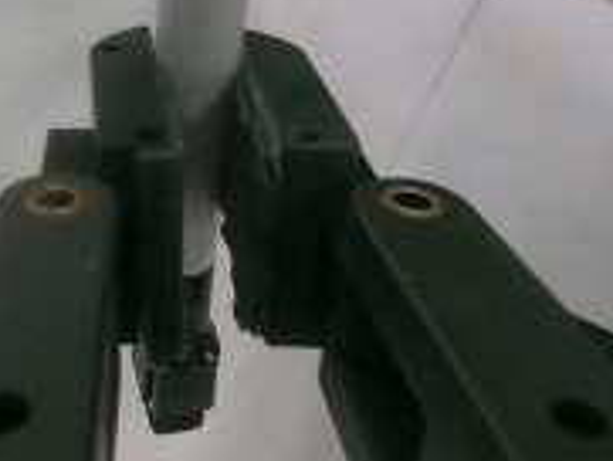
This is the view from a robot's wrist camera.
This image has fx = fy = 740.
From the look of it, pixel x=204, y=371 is 12 centimetres from the camera.
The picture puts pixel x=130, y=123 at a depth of 8 centimetres.
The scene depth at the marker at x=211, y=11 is 9 centimetres.
